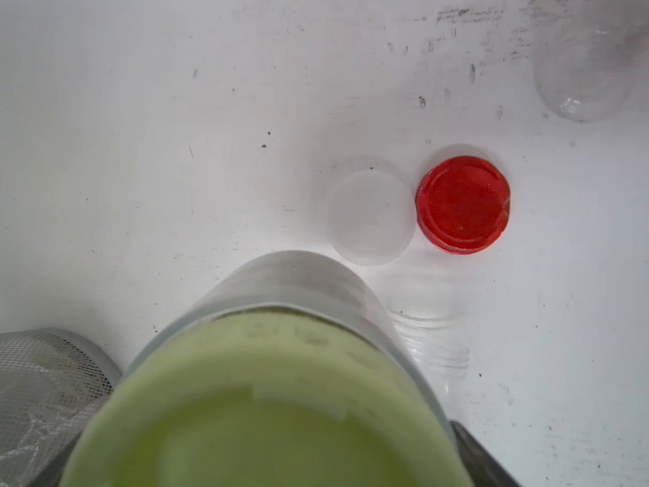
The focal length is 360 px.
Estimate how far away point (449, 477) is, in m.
0.06
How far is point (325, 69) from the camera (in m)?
0.29
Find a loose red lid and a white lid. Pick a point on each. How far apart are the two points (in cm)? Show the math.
Loose red lid: pixel (463, 205), depth ~ 25.3 cm
White lid: pixel (372, 217), depth ~ 27.1 cm
Offset in the image plane ~ 6.0 cm
Depth offset = 27.1 - 25.3 = 1.8 cm
Distance = sqrt(offset in the image plane**2 + depth offset**2) = sqrt(6.0**2 + 1.8**2) = 6.3 cm
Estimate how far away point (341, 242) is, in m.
0.28
